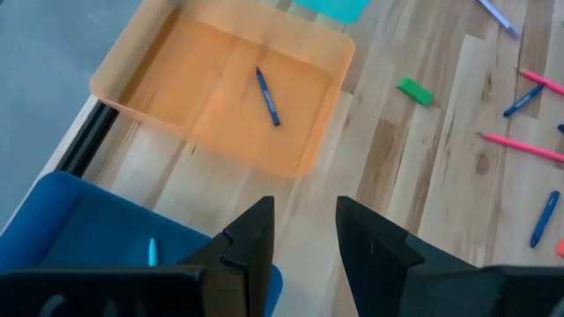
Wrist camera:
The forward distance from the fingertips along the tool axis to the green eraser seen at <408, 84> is 13 inches.
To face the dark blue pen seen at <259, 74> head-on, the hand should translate 2 inches to the left and 1 inch up.
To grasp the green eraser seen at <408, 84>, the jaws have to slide right.
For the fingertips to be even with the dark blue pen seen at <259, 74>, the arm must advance 12 inches.
